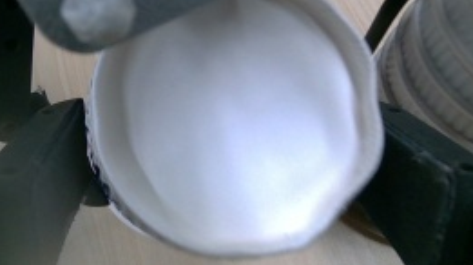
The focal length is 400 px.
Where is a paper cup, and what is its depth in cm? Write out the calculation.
Location: (236, 133)
Endpoints: (109, 190), (374, 72)
Size in the image = √((374 − 109)² + (190 − 72)²) = 290 px
Actual size ≈ 5.5 cm
Depth = focal length × actual size / size in the image = 400 × 5.5 / 290 = 7.6 cm
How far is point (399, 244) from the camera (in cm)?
7.9
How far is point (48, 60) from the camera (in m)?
0.285
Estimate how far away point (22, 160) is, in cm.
7.0
